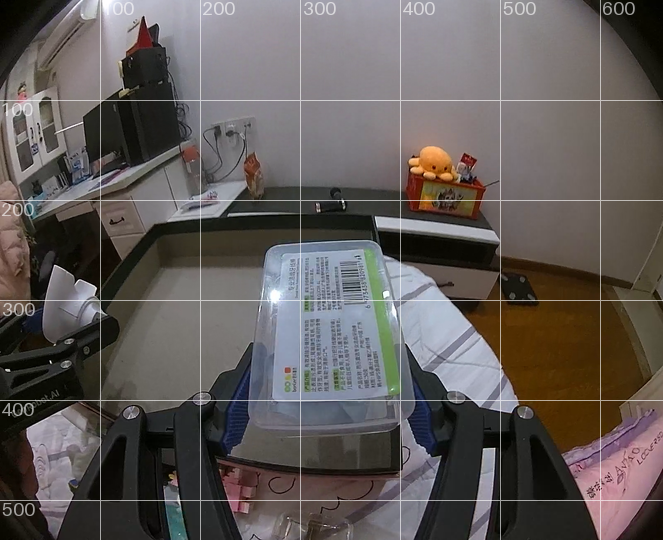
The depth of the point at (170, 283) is 10.6 inches.
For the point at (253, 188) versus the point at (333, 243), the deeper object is the point at (253, 188).
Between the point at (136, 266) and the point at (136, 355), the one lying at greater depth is the point at (136, 266).
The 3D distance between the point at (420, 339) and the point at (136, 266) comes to 12.4 inches.
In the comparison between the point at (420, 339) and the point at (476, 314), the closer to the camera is the point at (420, 339).
